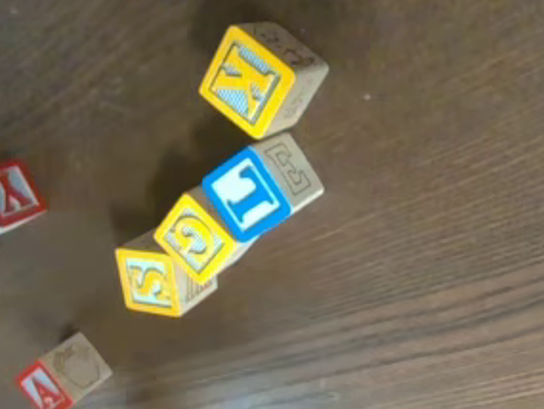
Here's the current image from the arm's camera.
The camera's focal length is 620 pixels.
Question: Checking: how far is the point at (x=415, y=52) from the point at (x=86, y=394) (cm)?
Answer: 28.1 centimeters.

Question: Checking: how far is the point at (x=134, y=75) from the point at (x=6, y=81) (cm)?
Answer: 7.9 centimeters.

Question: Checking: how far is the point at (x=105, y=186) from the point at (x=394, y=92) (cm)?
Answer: 15.7 centimeters.

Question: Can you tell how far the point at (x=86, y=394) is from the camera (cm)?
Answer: 38.2 centimeters.

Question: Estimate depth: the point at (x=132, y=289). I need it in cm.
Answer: 29.0 centimeters.

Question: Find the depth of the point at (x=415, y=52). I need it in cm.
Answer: 22.6 centimeters.

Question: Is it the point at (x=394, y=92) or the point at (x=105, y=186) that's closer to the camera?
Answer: The point at (x=394, y=92).

